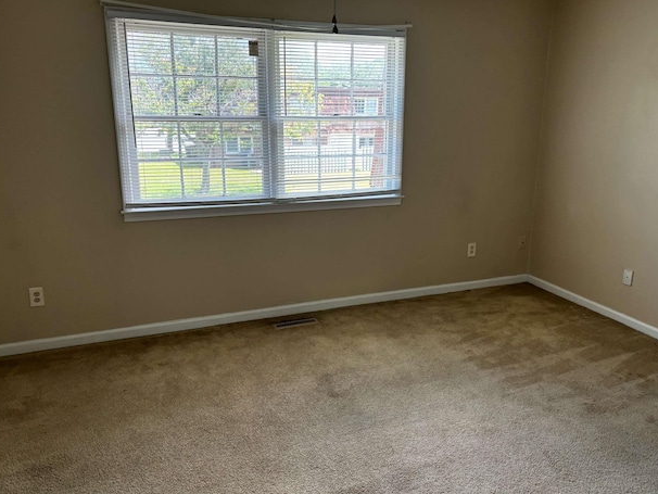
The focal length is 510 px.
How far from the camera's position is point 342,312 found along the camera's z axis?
379cm

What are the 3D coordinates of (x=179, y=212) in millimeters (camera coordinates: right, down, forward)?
(-970, -226, 3296)

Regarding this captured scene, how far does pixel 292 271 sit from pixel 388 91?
1.47 m

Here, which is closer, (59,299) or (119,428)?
(119,428)

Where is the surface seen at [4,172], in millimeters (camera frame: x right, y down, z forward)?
(-1861, -431, 2921)

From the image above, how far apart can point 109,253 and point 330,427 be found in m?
1.82

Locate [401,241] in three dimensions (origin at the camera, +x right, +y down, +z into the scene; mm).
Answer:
(564, -43, 3945)

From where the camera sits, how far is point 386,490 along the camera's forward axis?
6.55ft

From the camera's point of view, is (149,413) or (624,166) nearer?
(149,413)

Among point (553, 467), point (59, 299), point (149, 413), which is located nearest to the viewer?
point (553, 467)

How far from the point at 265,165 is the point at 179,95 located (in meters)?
0.70

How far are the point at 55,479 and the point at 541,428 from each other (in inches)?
84.0

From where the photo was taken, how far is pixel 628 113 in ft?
11.0

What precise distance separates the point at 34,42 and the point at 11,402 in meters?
1.94

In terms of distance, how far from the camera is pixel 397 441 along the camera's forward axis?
2296 millimetres

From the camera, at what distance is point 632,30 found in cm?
327

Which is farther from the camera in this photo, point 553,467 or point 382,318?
point 382,318

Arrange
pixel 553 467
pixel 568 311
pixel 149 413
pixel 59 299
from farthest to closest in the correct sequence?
pixel 568 311 > pixel 59 299 > pixel 149 413 > pixel 553 467

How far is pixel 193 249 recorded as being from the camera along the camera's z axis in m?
3.40

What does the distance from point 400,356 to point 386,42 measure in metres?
2.15

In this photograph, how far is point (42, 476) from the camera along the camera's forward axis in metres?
2.09

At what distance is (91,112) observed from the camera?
3006 millimetres

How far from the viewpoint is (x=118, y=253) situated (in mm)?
3246
